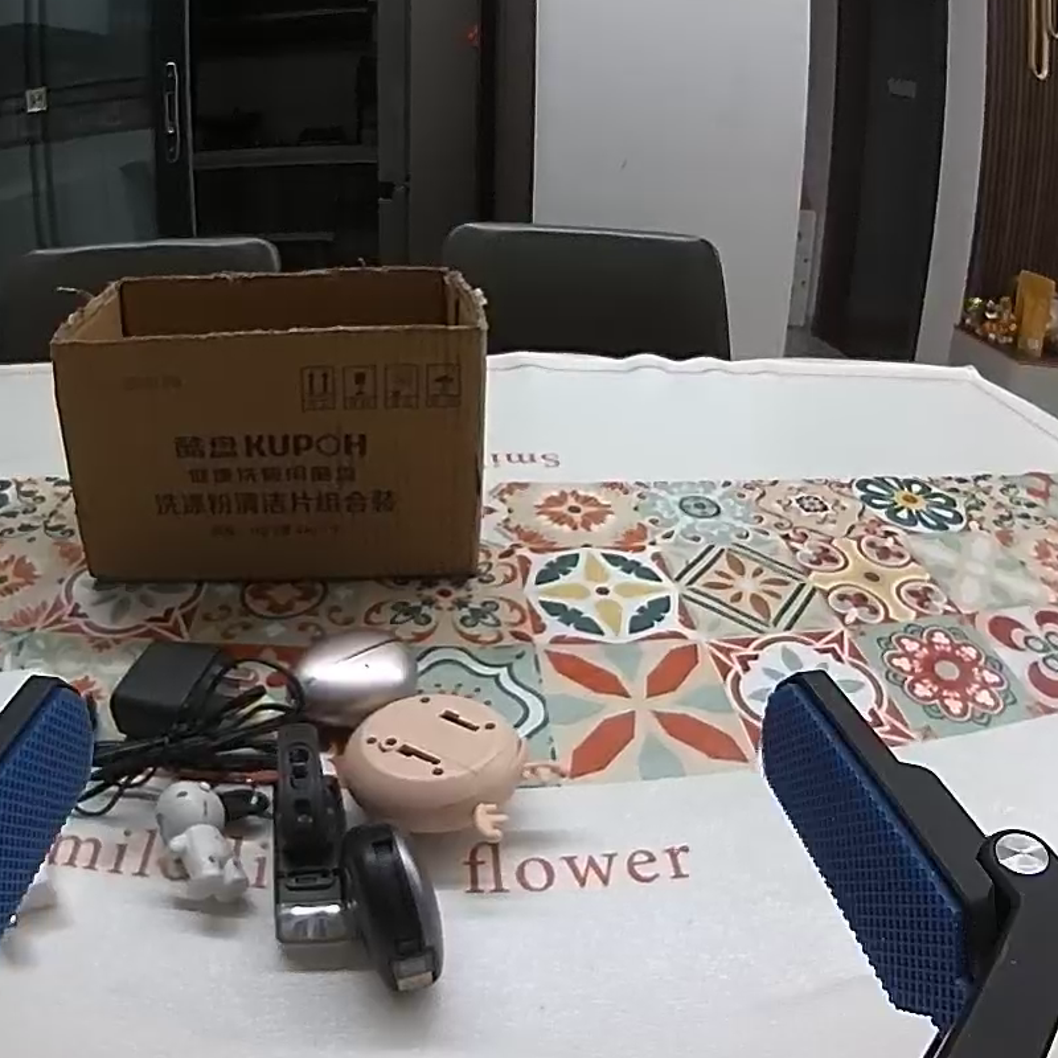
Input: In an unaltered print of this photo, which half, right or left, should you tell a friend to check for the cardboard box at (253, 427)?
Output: Left.
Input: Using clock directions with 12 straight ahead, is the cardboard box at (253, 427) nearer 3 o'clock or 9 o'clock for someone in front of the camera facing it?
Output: 3 o'clock.
